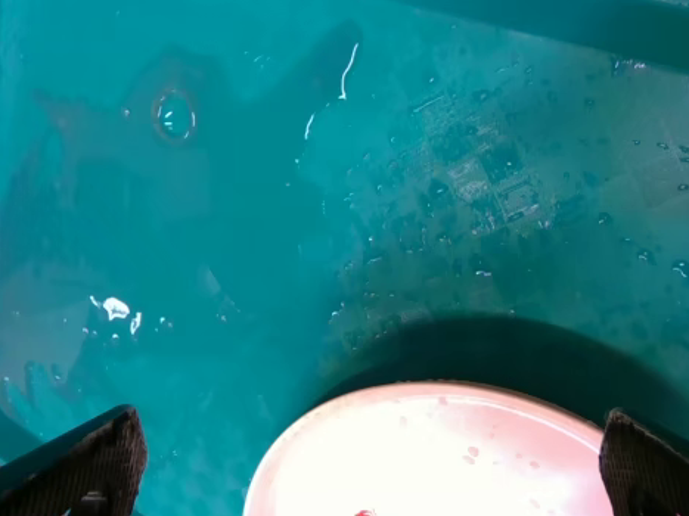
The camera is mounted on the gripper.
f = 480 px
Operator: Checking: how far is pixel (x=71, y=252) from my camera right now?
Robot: 24.6 cm
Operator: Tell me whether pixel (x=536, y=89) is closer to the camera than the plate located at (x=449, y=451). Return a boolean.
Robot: True
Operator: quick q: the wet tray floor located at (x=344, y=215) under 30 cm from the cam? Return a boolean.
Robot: True
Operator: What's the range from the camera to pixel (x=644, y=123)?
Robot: 13.1 cm
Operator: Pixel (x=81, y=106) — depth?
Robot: 22.5 cm
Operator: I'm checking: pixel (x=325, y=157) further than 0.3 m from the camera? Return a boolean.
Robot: False
